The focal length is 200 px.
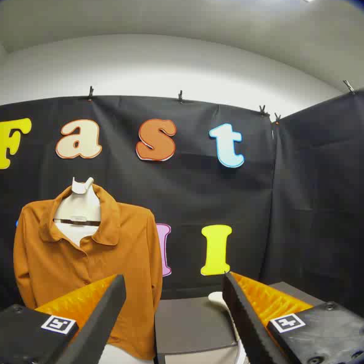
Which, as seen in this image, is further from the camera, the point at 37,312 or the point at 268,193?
the point at 268,193

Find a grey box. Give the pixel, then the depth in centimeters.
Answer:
(190, 332), 38.0 centimeters

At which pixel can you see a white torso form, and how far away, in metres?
[79, 209], 0.480 metres

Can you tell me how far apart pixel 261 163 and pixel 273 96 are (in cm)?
70.1

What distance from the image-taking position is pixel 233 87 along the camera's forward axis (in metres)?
1.217

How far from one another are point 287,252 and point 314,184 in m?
0.454

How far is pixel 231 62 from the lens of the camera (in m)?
1.273

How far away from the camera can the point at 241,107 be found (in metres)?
1.169

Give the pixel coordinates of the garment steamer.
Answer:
[217, 299]

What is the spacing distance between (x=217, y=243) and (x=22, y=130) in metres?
1.239

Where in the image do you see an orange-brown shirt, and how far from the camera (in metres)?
(85, 264), 0.433 metres

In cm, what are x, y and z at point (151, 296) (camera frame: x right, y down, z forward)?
(-7.8, 34.3, 44.3)

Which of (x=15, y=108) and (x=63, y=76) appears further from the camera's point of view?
(x=63, y=76)

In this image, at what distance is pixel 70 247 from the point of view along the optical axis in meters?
0.429

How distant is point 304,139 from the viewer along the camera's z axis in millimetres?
968

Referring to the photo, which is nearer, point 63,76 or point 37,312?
point 37,312

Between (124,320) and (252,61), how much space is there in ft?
6.565

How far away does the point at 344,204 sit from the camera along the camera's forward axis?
2.290ft

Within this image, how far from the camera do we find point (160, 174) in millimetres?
952

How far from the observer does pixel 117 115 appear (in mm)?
960

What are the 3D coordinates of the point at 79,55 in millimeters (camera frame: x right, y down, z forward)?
(-709, -1047, 1010)
